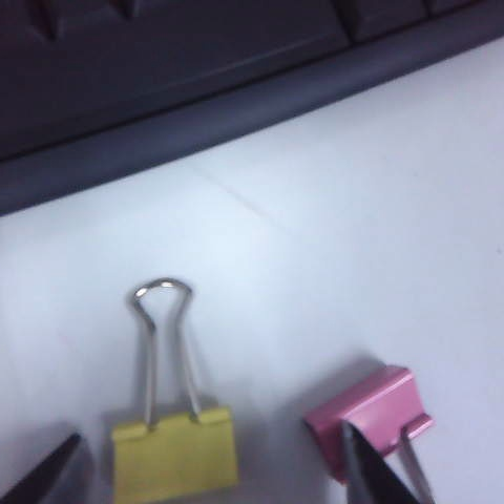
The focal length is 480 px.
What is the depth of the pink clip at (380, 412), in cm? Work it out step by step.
Physical size ≈ 2.5 cm
Endpoints: (320, 449), (417, 391)
Size in the image = √((417 - 320)² + (449 - 391)²) = 113 px
Distance from the camera = focal length · physical size / size in the image = 480 · 2.5 / 113 = 10.6 cm
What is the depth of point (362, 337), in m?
0.111
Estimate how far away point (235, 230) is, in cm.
11.7
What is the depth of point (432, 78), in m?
0.132
